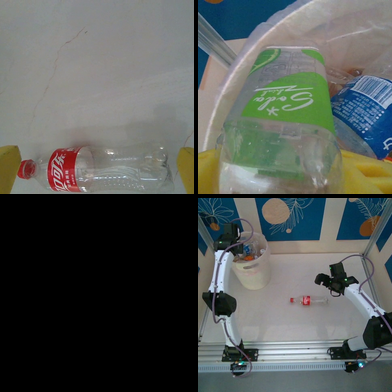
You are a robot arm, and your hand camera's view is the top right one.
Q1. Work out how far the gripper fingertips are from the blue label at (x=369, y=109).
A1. 2.9 in

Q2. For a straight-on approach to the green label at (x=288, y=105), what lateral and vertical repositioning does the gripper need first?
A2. 0.3 in right; 1.3 in up

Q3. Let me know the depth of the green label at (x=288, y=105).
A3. 3.2 in

